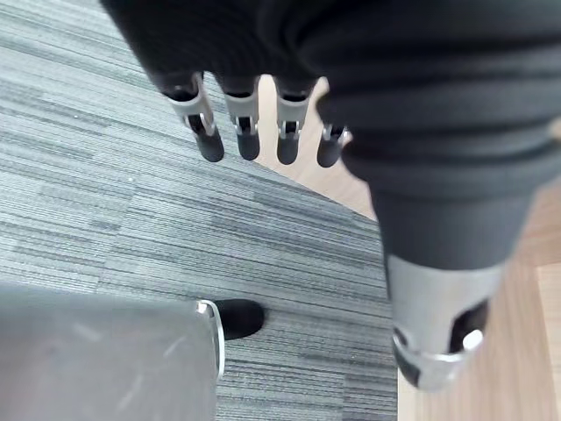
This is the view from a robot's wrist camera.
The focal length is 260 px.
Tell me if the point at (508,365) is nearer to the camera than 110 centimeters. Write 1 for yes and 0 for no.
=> 1
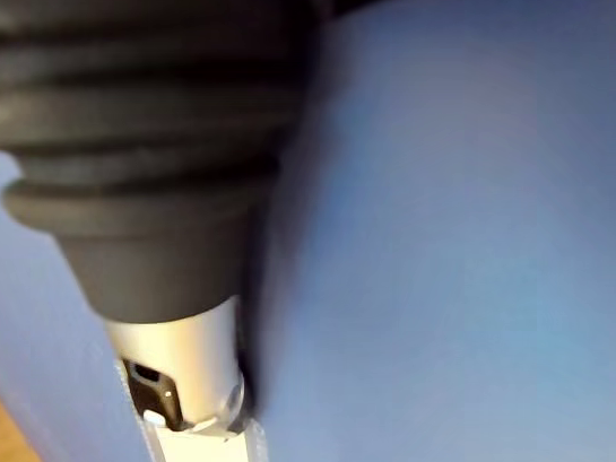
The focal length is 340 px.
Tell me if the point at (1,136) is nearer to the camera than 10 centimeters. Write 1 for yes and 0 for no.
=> 1
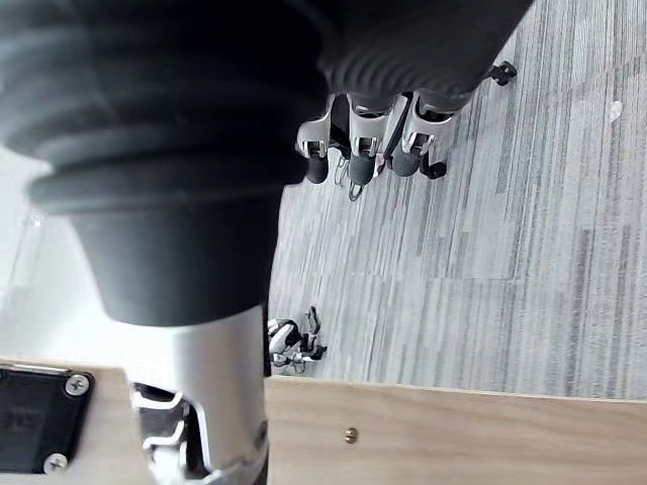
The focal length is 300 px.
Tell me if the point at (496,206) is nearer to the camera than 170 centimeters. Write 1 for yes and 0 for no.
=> 1
